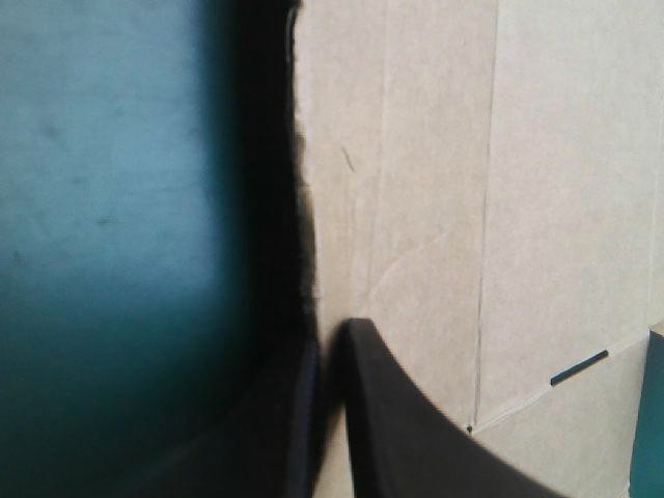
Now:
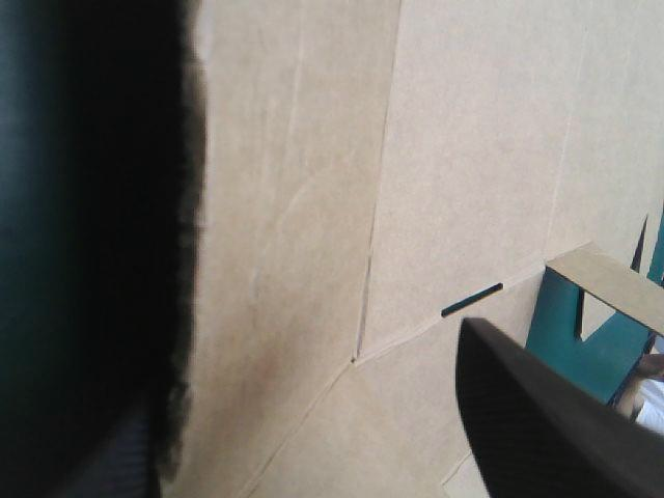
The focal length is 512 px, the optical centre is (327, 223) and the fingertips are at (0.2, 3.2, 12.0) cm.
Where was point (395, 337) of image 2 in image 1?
[509, 406]
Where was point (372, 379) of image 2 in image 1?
[490, 447]
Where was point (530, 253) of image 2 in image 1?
[633, 319]
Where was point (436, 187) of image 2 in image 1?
[535, 259]
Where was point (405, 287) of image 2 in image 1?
[514, 357]
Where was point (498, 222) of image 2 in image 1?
[597, 289]
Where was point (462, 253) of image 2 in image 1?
[565, 321]
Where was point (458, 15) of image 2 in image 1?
[541, 105]
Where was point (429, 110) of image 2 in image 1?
[522, 190]
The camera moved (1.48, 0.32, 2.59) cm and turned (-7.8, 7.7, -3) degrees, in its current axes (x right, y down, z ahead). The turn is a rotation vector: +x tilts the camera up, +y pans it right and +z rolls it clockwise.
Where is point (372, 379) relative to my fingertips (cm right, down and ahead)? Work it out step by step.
In image 1: (490, 447)
Lens distortion: small
With the camera's turn undone = (490, 447) rotated by (7.8, -7.7, 3) degrees = (402, 368)
Shift in x = 402 - 372 = 30 px
Pixels from centre = 402 - 327 = 75 px
Depth = (focal length × move right - pixels from centre × move ahead) / shift = (512 × 1.48 - 75 × 2.59) / 30 = (757.76 - 194.25) / 30 = 563.51 / 30 = 18.8 cm
Right of the camera = (x - centre x) × depth / focal length = (372 - 327) × 18.8 / 512 = 1.7 cm
Down from the camera = (y - centre y) × depth / focal length = (379 - 223) × 18.8 / 512 = 5.7 cm
Offset = (right, down, depth) - fingertips = (1.7, 5.7, 18.8) - (0.2, 3.2, 12.0) = (1.5, 2.5, 6.8) cm
Would the fingertips close on that exact spot? no
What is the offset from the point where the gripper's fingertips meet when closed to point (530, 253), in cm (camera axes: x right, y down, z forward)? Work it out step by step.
In image 1: (633, 319)
Lens distortion: small
With the camera's turn undone = (633, 319) rotated by (7.8, -7.7, 3) degrees = (539, 257)
Shift in x = 539 - 530 = 9 px, too small to triangulate
Estimated depth ≈ 29.4 cm
Right of the camera ≈ 11.5 cm
Down from the camera ≈ 1.7 cm
Offset = (right, down, depth) - fingertips = (11.5, 1.7, 29.4) - (0.2, 3.2, 12.0) = (11.3, -1.5, 17.4) cm
Would the fingertips close on that exact spot? no
